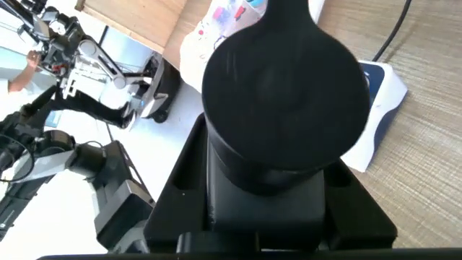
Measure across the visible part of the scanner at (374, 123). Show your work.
Physical size ≈ 11.3 cm
Opposite edges: (367, 166), (385, 63)
Size in pixels = √((385 - 367)² + (166 - 63)²) = 105 px
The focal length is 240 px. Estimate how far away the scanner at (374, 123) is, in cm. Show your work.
Distance from the camera = focal length · physical size / size in pixels = 240 · 11.3 / 105 = 25.8 cm
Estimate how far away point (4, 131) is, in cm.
47.4
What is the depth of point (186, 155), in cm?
9.5
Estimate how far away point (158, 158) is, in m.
1.915
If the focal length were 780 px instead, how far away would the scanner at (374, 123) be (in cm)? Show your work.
Distance from the camera = focal length · physical size / size in pixels = 780 · 11.3 / 105 = 83.9 cm
